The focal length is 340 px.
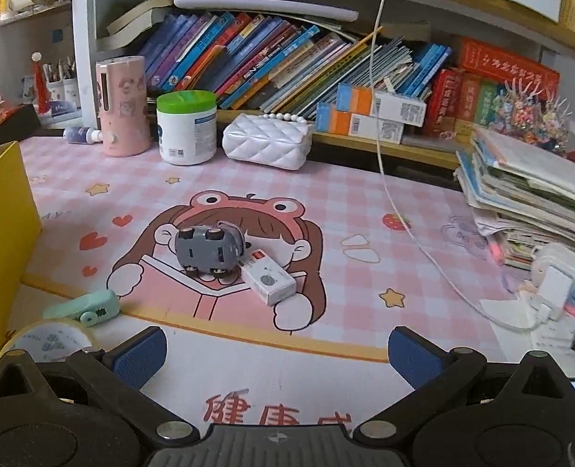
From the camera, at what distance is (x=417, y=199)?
48.3 centimetres

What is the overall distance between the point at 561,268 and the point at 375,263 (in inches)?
8.58

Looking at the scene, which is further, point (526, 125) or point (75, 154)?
point (75, 154)

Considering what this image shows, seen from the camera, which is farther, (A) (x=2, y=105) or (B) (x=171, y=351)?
(A) (x=2, y=105)

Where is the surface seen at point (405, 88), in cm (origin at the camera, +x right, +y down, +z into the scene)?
(20.8, -25.6, 54.8)

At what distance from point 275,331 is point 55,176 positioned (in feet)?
1.468

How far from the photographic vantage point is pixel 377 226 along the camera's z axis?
0.414 metres

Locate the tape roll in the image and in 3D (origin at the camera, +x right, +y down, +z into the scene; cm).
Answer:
(49, 338), at (-17.8, 7.8, 20.7)

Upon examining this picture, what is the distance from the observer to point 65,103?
734 millimetres

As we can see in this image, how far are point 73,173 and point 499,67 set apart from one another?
2.483 ft

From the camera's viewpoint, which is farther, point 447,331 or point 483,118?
point 483,118

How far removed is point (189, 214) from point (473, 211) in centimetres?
35.2

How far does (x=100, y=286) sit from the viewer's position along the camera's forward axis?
29.1 centimetres

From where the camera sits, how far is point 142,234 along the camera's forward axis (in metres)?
0.362

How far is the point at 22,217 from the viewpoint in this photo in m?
0.298

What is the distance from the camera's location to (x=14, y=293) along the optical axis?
26.0 centimetres

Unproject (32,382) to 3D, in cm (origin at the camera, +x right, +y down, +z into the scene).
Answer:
(-5.9, 3.4, 5.9)

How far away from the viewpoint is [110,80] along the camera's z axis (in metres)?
0.447
